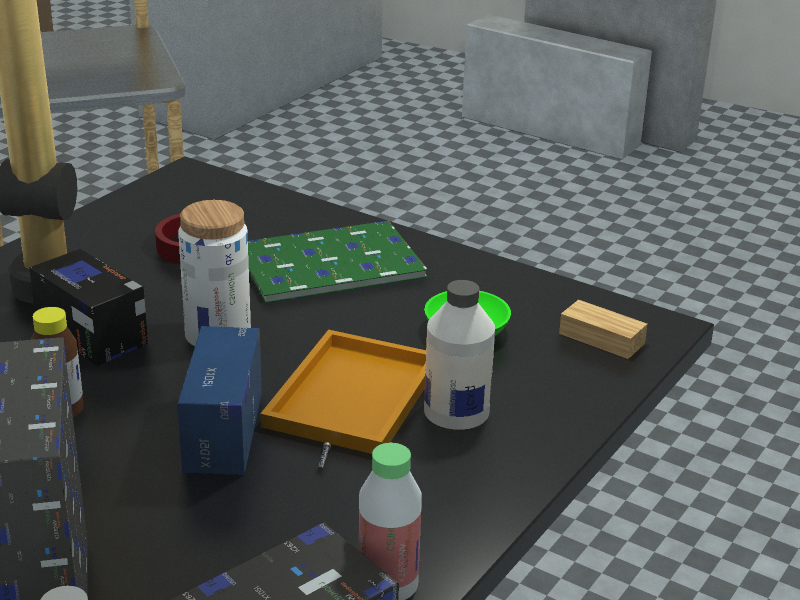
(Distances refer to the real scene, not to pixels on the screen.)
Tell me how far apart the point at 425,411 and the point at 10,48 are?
0.55 m

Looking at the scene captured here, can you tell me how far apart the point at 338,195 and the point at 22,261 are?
1.89 m

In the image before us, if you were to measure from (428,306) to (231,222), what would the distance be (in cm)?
24.1

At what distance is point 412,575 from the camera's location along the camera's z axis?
1.09 meters

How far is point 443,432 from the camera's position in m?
1.30

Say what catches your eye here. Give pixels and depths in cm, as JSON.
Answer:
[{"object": "bottle", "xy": [459, 360], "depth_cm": 126.7}, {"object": "tray", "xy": [349, 392], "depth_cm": 135.2}]

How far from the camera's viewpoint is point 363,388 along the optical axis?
1.36 m

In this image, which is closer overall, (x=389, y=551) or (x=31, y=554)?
(x=31, y=554)

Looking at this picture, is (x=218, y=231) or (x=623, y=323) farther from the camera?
(x=623, y=323)

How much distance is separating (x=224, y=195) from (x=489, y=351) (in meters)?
0.59

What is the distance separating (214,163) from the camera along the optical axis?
3.51 m

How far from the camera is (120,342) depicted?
1.40 metres

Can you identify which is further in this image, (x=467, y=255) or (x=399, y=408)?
(x=467, y=255)

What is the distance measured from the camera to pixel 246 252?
1383 millimetres

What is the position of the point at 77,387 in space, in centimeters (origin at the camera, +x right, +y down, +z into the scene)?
(-31.0, 8.4, 130.1)

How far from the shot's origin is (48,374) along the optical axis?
1.00 metres

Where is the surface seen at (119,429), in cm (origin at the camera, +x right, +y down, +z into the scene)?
(-26.8, 12.4, 129.3)

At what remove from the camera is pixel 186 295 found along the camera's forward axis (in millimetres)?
1392
